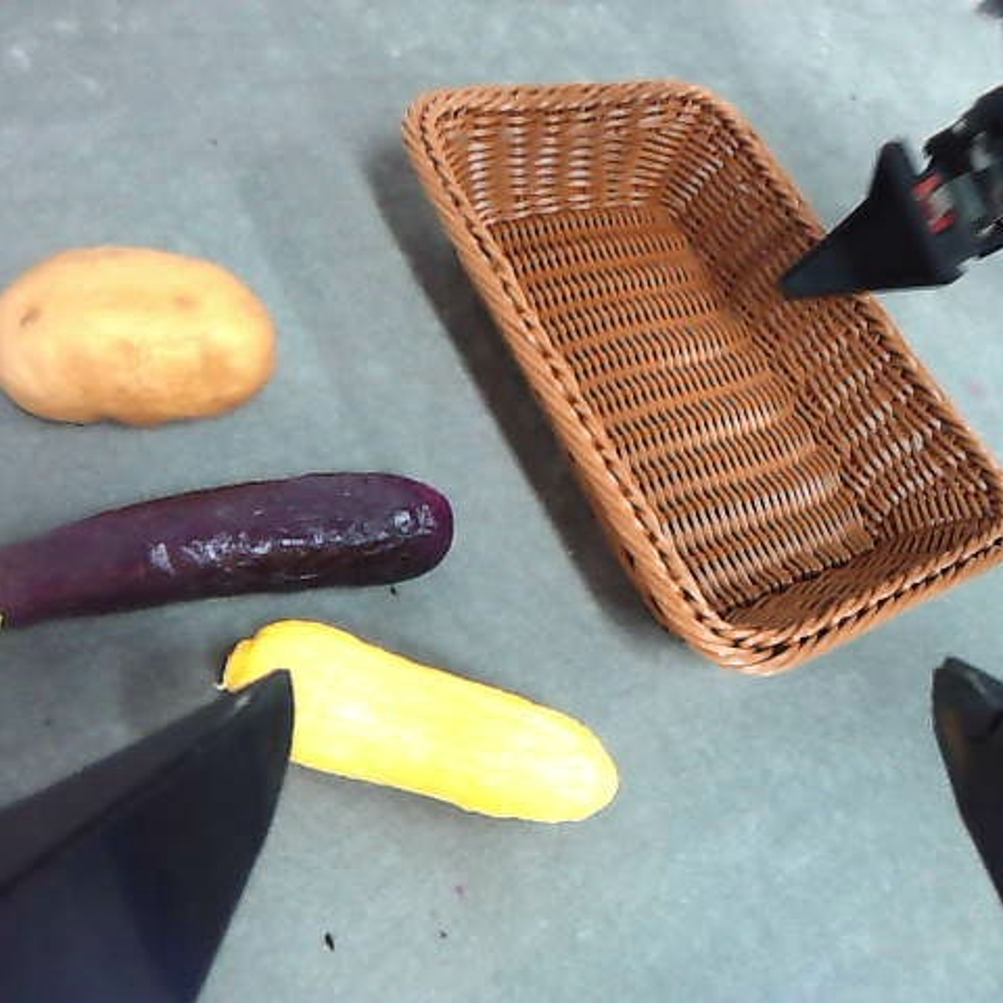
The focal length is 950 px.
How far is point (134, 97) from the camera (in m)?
0.445
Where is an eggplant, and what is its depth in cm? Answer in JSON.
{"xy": [316, 531], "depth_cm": 32.8}
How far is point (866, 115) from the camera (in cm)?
69.3
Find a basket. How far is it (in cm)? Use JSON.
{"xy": [790, 490], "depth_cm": 46.1}
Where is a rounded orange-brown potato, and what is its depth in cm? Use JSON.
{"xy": [134, 335], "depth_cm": 32.4}
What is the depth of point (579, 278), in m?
0.483
